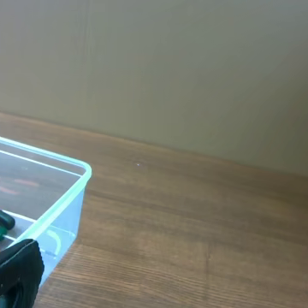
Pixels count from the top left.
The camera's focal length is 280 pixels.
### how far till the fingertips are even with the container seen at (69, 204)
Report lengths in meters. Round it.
About 0.15 m along the axis.

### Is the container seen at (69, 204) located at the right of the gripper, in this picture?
no

